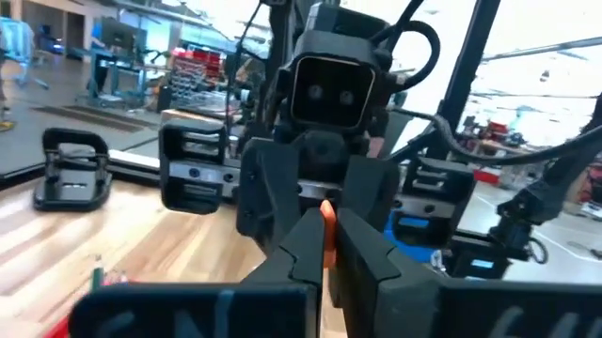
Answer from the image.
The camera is 0.255 metres above the tabletop.
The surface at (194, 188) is 0.170 metres above the tabletop.
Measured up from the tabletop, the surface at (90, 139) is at 0.099 metres.
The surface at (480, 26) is 0.429 metres above the tabletop.
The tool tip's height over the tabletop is 0.210 metres.
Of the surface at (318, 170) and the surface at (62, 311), the surface at (62, 311) is lower.
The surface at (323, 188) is 0.198 metres above the tabletop.
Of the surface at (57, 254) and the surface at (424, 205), the surface at (57, 254) is lower.
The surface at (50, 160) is 0.046 metres above the tabletop.
